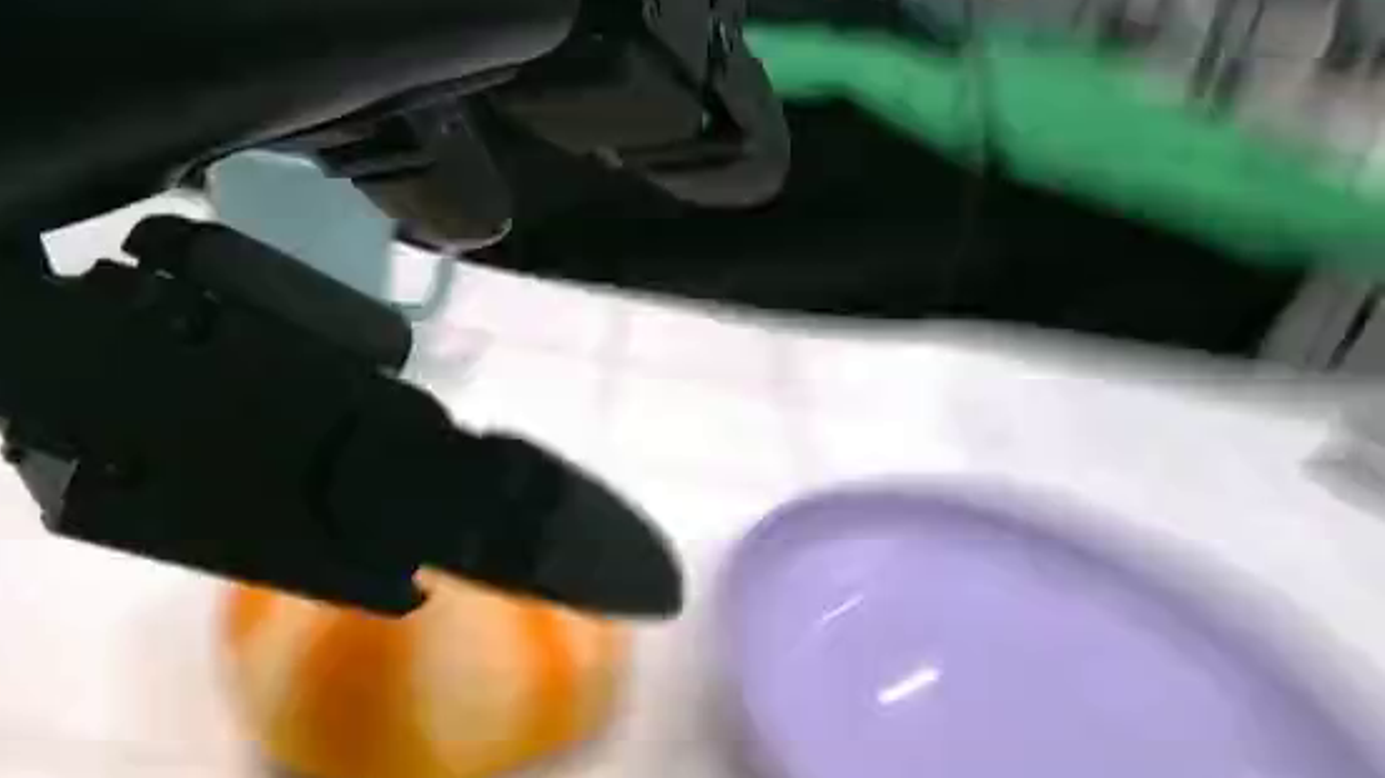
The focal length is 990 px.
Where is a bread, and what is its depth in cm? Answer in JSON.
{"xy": [417, 688], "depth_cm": 23.2}
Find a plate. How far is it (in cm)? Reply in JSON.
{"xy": [1034, 698], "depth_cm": 29.3}
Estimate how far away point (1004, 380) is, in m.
0.53
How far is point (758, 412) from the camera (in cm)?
45.3
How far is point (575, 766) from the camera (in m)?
0.26
